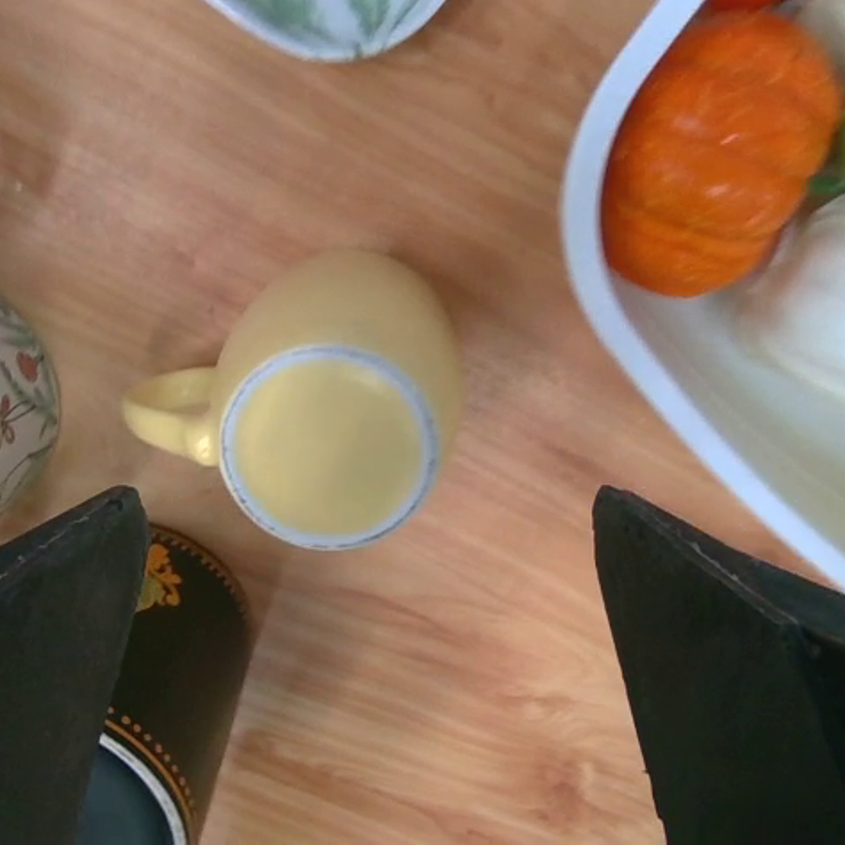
Could you estimate how far the pale yellow mug is from the fingertips of the gripper? A rough figure will do.
5 cm.
Can you tell me the distance from the gripper's fingers to the leaf-print tray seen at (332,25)? A rough figure will do.
18 cm.
